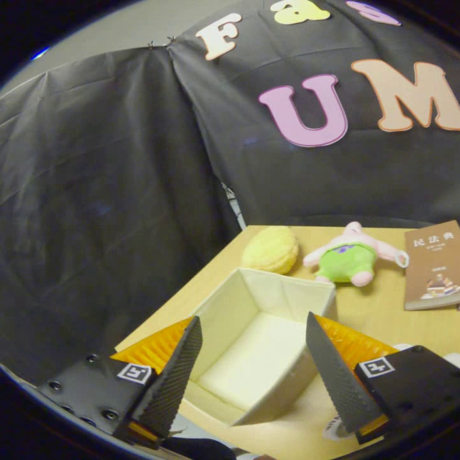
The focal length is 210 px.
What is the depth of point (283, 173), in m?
0.79
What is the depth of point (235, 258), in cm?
70.9
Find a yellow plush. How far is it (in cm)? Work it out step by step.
Position in the image: (270, 249)
Endpoints: (248, 244), (298, 253)
Span in the image = √((298 - 248)² + (253 - 244)²) = 51 px
Real span ≈ 14.2 cm
Distance from the camera = focal length · real span / span in the image = 210 · 14.2 / 51 = 58.5 cm
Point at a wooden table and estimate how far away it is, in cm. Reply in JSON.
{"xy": [415, 331], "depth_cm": 27.3}
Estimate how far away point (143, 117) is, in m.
0.60
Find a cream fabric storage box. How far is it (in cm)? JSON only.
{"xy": [255, 345], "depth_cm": 37.8}
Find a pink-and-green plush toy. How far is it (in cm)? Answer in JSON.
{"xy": [352, 259], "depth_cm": 40.2}
